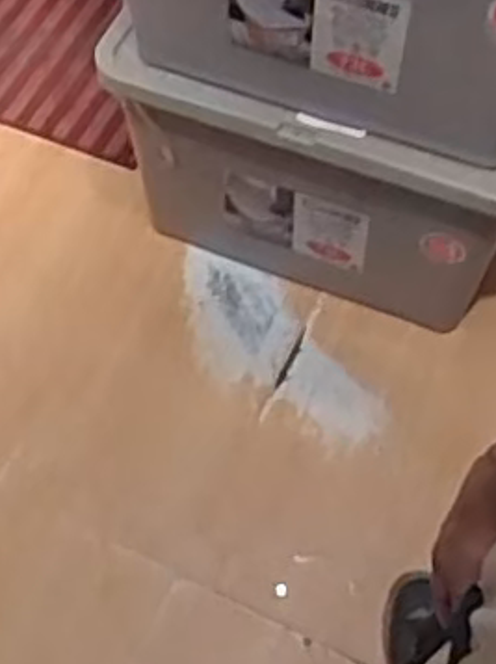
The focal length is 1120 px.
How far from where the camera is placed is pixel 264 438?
5.331 ft

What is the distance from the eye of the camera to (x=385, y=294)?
1728mm

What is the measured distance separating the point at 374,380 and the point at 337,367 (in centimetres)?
5.8

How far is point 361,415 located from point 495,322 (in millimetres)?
264

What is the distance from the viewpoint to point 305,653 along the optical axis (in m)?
1.47

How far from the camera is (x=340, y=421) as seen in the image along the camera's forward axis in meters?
1.63

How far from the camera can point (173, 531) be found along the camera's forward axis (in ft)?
5.11

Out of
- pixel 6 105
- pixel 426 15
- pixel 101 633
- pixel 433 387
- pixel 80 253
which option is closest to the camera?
pixel 426 15

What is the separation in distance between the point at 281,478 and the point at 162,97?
0.56 metres

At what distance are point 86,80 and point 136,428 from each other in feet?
2.35

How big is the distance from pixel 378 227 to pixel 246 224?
0.21 m

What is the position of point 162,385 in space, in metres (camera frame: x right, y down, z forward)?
(-0.128, 0.080, 1.658)

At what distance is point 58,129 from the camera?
197.1cm

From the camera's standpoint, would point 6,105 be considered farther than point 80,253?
Yes

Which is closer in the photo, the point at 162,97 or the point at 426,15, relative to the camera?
the point at 426,15

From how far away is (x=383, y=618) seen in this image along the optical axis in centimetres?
148.2

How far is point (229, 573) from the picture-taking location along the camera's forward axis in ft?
5.02

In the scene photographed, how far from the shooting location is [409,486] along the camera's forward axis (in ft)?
5.16

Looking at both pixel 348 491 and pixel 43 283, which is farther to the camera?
pixel 43 283

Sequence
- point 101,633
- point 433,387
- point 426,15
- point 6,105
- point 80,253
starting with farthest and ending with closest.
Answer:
1. point 6,105
2. point 80,253
3. point 433,387
4. point 101,633
5. point 426,15

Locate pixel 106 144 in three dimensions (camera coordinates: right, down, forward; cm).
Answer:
(-25.0, -33.2, 195.4)

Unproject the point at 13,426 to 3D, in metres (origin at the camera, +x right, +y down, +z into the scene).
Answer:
(-0.344, 0.139, 1.618)

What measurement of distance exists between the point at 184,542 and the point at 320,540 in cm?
18.6
